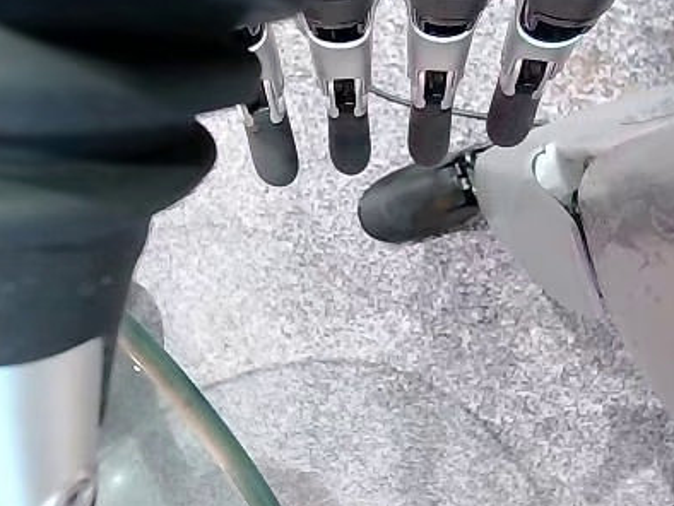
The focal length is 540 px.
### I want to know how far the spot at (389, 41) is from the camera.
21.2 inches.

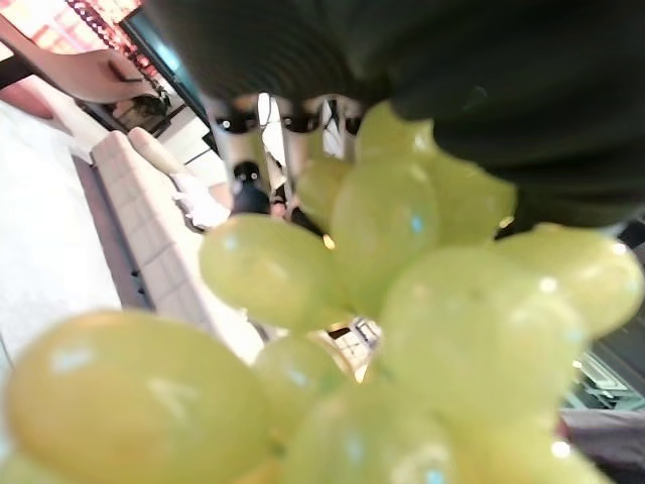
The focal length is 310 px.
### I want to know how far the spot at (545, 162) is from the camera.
2.4 inches.

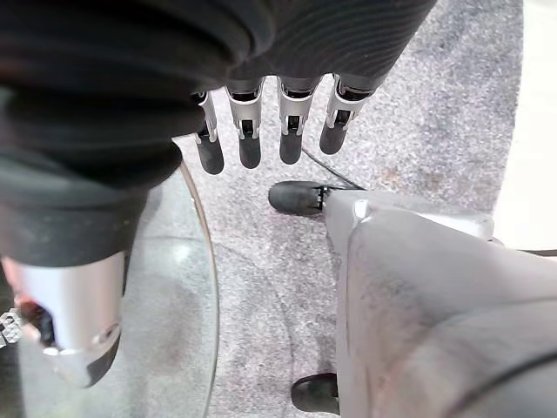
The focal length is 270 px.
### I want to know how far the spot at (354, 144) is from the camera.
22.8 inches.

